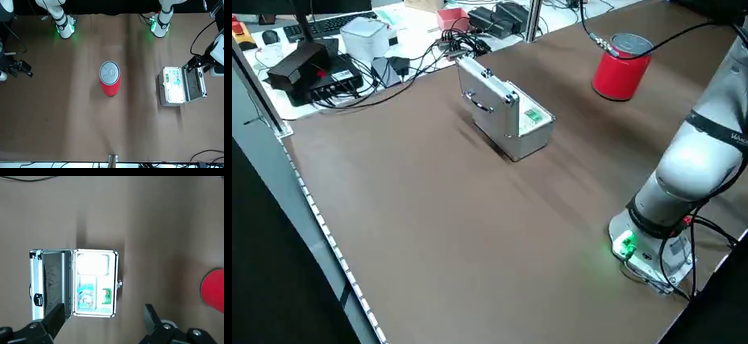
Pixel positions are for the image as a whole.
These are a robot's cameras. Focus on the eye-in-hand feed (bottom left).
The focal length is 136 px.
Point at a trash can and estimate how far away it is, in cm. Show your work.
Position in the image: (213, 289)
Edge pixels: (211, 269), (211, 307)
Apparent span = 307 - 269 = 38 px
True span ~ 16.6 cm
Distance = focal length * true span / apparent span = 136 * 16.6 / 38 = 59.4 cm
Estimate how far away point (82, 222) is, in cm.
59.2
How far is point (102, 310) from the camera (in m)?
0.525
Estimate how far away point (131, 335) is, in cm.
65.0
